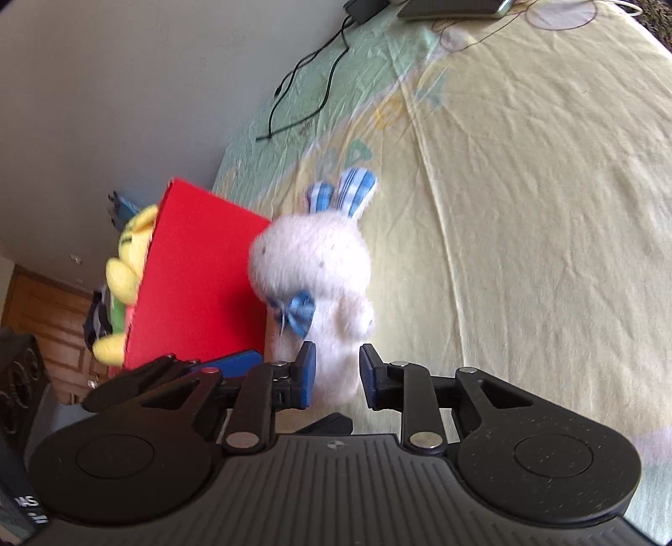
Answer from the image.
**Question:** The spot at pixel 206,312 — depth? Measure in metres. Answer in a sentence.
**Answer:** That's 0.258 m.

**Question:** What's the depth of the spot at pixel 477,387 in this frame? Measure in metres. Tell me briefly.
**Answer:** Roughly 0.076 m.

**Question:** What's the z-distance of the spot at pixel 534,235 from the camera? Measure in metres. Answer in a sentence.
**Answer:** That's 0.131 m.

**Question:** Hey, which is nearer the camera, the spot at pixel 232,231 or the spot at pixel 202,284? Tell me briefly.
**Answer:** The spot at pixel 202,284, it seems.

